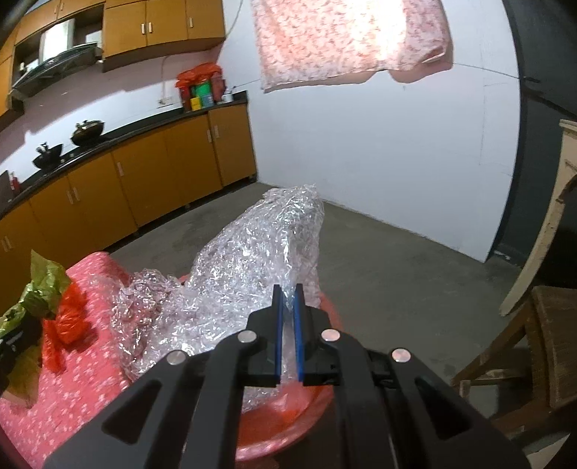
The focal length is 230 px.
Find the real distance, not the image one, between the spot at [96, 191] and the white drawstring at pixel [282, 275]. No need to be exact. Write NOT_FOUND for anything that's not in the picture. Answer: NOT_FOUND
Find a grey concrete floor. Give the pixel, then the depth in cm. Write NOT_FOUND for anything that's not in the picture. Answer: [401, 261], 100 cm
